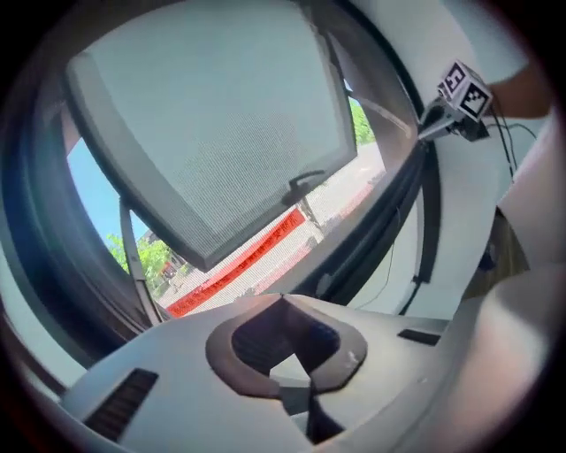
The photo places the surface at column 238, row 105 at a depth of 27.1 cm.
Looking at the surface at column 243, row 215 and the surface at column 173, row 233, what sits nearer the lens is the surface at column 173, row 233.
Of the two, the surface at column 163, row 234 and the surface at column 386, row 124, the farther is the surface at column 386, row 124.
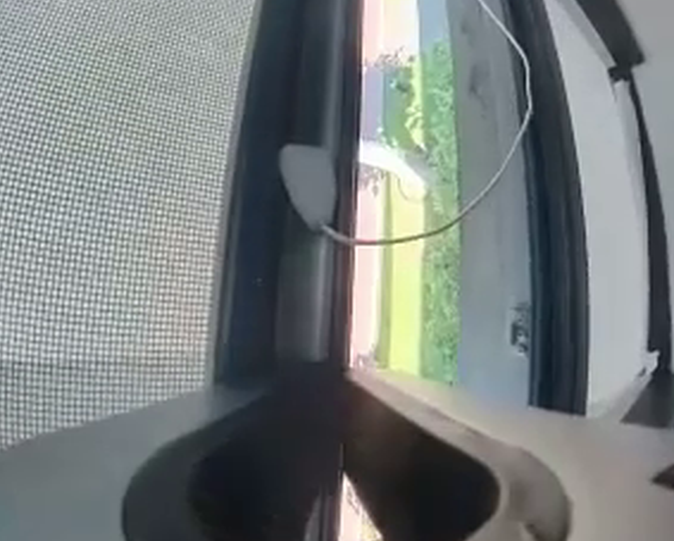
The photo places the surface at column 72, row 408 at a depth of 27.2 cm.
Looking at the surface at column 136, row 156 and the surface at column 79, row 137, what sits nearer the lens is the surface at column 79, row 137.
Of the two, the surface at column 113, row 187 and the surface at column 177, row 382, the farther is the surface at column 177, row 382.
